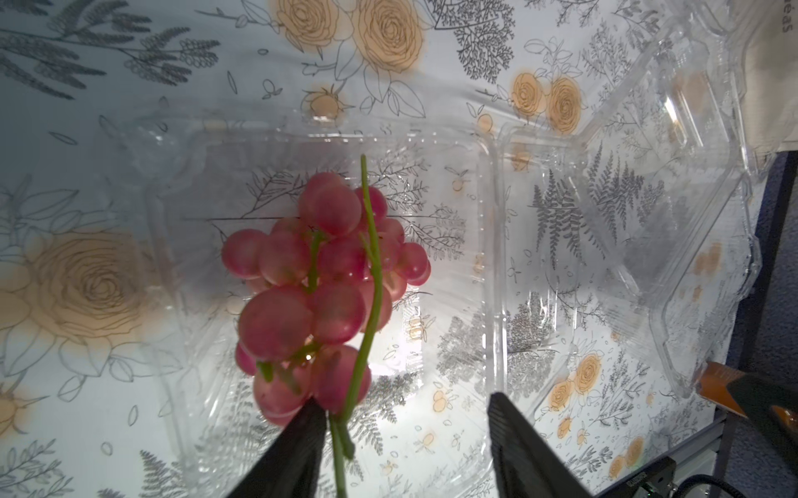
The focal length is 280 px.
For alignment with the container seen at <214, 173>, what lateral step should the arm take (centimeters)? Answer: 8 centimeters to the left
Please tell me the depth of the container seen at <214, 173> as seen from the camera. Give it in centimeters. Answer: 12 centimeters
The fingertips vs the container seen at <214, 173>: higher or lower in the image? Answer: lower
